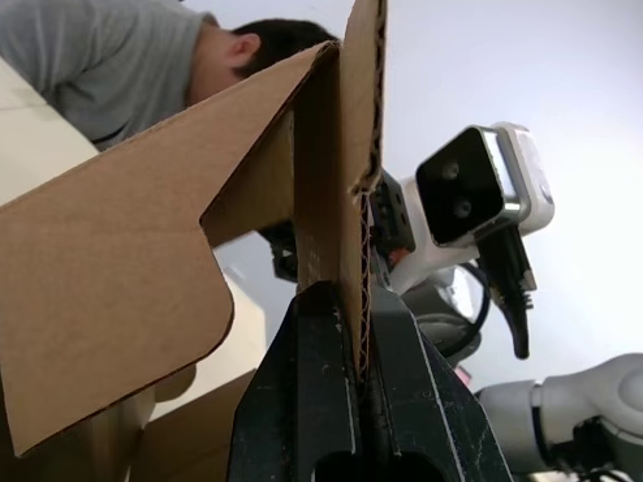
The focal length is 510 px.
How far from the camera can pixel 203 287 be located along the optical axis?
70 mm

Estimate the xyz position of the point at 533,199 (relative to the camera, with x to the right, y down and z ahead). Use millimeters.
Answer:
(86, -17, 216)

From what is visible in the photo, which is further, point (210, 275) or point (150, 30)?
point (150, 30)

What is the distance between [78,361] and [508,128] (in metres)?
0.20

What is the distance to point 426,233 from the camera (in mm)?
241

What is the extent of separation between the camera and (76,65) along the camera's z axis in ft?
2.65

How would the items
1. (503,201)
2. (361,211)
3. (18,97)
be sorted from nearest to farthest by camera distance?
(361,211) → (503,201) → (18,97)

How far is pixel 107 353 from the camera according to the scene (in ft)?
0.23

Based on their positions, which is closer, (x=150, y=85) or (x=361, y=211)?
(x=361, y=211)

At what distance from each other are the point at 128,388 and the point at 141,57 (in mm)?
879

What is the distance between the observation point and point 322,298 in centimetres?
7.4

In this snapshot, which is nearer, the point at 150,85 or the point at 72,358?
the point at 72,358

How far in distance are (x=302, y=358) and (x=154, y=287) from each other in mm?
23

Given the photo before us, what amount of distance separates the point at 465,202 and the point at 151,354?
177 mm

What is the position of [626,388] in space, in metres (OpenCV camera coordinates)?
(0.188, 0.091, 0.323)

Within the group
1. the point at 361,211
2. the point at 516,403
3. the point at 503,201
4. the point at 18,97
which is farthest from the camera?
the point at 18,97

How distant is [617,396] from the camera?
0.32 metres

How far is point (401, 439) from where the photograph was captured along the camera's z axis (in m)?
0.06

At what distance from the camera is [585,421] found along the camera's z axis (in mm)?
333

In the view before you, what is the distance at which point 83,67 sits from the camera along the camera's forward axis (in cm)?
81.0

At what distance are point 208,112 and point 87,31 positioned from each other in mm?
849

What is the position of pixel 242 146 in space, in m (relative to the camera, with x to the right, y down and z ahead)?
(-0.011, -0.013, 0.073)
